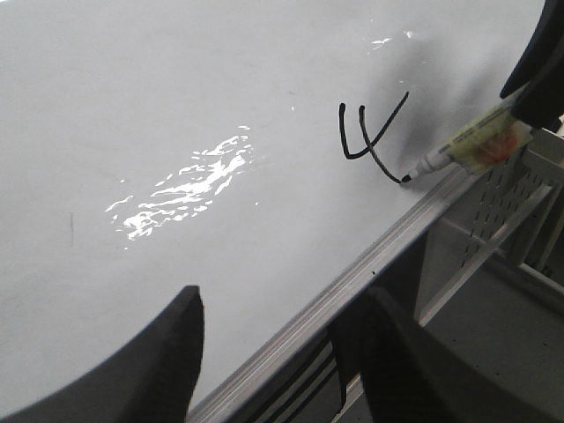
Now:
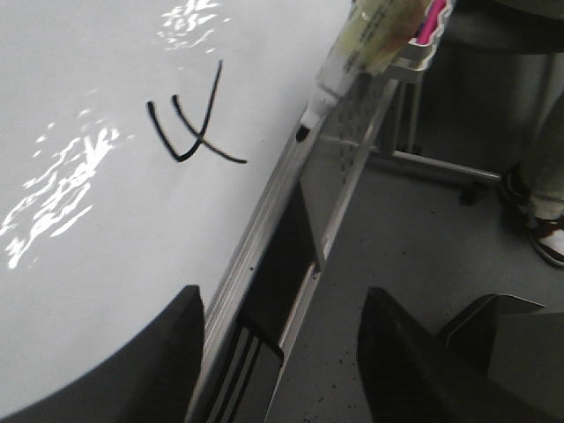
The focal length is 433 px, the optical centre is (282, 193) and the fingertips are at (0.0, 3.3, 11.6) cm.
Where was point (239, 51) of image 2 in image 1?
[424, 91]
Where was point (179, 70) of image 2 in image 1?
[372, 88]
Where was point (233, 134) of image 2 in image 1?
[397, 154]
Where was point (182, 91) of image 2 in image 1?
[370, 104]
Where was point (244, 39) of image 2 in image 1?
[432, 82]
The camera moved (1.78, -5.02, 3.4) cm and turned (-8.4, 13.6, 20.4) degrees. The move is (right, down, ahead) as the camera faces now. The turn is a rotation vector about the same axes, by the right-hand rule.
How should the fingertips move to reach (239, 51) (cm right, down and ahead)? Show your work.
Same point in image 1: (424, 91)
Lens distortion: small
Corrected for the turn = (424, 91) rotated by (8.4, -13.6, -20.4) degrees = (267, 1)
Disparity in y = 1 - 51 = -50 px
Pixels from centre = 1 - 193 = -192 px
Depth = (focal length · move down - pixels from centre · move ahead) / disparity = (433 · (-5.02) - (-192) · 3.4) / (-50) = (-2173.66 - (-652.8)) / (-50) = -1520.86 / (-50) = 30.4 cm
Right of the camera = (x - centre x) · depth / focal length = (239 - 282) · 30.4 / 433 = -3.0 cm
Down from the camera = (y - centre y) · depth / focal length = (51 - 193) · 30.4 / 433 = -10.0 cm
Offset = (right, down, depth) - fingertips = (-3.0, -10.0, 30.4) - (0.0, 3.3, 11.6) = (-3.0, -13.3, 18.8) cm
Would closing now pinch that exact spot? no
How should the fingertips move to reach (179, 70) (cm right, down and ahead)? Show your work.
Same point in image 1: (372, 88)
Lens distortion: small
Corrected for the turn = (372, 88) rotated by (8.4, -13.6, -20.4) degrees = (217, 13)
Disparity in y = 13 - 70 = -57 px
Pixels from centre = 13 - 193 = -180 px
Depth = (focal length · move down - pixels from centre · move ahead) / disparity = (433 · (-5.02) - (-180) · 3.4) / (-57) = (-2173.66 - (-612)) / (-57) = -1561.66 / (-57) = 27.4 cm
Right of the camera = (x - centre x) · depth / focal length = (179 - 282) · 27.4 / 433 = -6.5 cm
Down from the camera = (y - centre y) · depth / focal length = (70 - 193) · 27.4 / 433 = -7.8 cm
Offset = (right, down, depth) - fingertips = (-6.5, -7.8, 27.4) - (0.0, 3.3, 11.6) = (-6.5, -11.1, 15.8) cm
Would closing now pinch that exact spot? no
